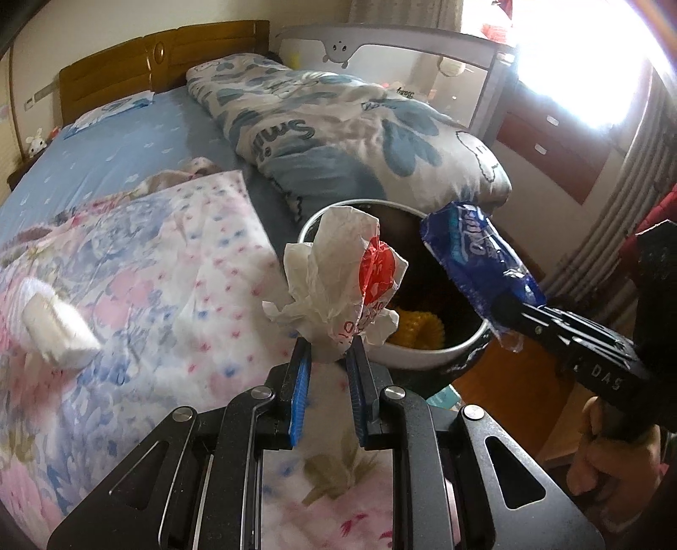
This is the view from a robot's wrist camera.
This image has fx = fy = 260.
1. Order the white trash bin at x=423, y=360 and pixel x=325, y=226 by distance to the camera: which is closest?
pixel x=325, y=226
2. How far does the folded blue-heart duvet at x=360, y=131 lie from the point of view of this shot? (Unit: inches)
16
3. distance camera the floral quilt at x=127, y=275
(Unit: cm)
21
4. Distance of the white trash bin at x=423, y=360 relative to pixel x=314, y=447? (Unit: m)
0.10
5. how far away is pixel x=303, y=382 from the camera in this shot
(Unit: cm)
9
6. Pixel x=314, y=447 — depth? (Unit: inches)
6
